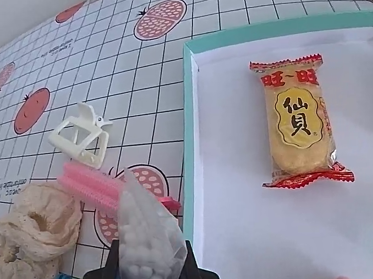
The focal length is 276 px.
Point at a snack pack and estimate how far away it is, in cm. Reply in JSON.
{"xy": [299, 123], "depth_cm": 14.0}
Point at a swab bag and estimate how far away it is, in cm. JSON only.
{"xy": [148, 254], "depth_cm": 9.1}
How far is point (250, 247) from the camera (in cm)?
15.8
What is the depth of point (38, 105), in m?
0.329
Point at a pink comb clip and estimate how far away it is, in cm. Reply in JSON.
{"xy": [89, 187], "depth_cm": 21.1}
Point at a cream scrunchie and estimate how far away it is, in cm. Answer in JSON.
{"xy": [35, 241], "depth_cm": 19.6}
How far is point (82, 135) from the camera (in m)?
0.233
